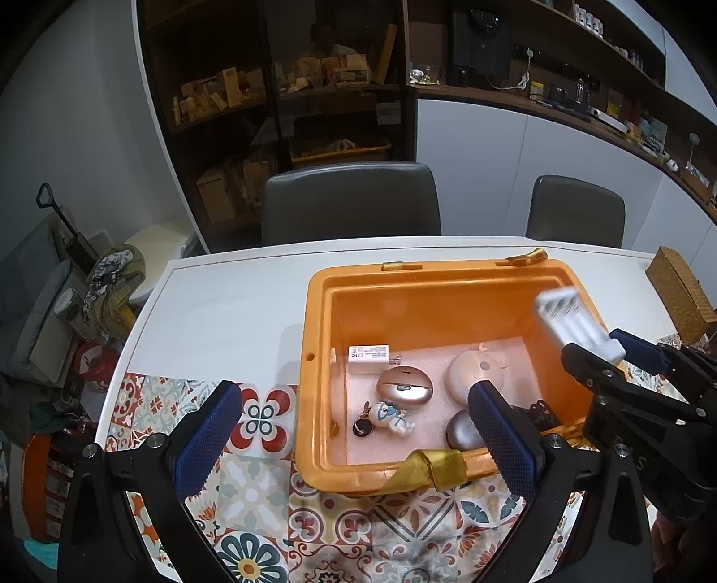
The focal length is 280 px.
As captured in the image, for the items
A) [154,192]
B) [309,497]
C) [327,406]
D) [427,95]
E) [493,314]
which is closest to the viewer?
[327,406]

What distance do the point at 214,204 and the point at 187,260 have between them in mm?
586

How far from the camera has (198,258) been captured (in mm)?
545

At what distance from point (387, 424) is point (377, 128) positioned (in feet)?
3.937

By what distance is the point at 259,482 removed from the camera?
0.859 feet

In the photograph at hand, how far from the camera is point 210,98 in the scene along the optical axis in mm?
659

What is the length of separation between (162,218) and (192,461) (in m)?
1.668

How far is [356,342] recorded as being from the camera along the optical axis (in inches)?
13.04

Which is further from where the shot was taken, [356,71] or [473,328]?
[356,71]

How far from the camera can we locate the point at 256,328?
411 millimetres

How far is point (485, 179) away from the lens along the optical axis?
80.7 cm

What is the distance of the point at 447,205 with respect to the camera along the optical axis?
88.2 cm

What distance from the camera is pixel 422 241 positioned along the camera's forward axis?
518mm

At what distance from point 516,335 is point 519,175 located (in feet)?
2.527

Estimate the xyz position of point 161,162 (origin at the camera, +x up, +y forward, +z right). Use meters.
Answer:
(0.730, 1.009, -0.987)

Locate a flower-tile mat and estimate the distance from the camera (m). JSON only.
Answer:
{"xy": [340, 529], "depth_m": 0.224}

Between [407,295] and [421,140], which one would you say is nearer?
[407,295]

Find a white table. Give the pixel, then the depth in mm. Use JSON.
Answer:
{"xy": [232, 305], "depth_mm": 445}

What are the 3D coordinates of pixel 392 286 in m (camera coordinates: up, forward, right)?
(0.018, 0.266, 0.036)
